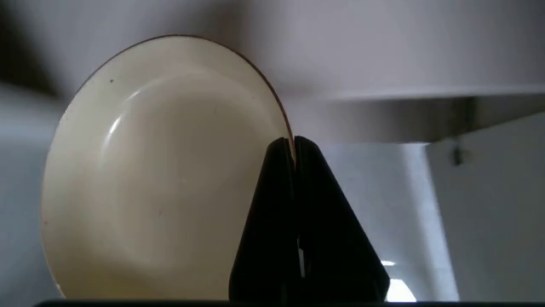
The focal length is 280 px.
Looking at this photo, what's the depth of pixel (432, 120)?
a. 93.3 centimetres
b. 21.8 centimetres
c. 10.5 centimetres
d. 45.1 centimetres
d

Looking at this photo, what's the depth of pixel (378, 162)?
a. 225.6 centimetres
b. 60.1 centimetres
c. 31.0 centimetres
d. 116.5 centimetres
b

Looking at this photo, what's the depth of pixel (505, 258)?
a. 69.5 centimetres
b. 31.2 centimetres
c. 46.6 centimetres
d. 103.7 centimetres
b

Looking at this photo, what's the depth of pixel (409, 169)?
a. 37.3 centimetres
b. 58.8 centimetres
b

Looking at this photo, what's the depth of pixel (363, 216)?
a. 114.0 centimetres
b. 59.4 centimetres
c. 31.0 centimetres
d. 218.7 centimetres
b

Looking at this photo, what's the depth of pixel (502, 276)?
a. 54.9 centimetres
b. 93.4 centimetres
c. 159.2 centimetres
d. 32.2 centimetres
d

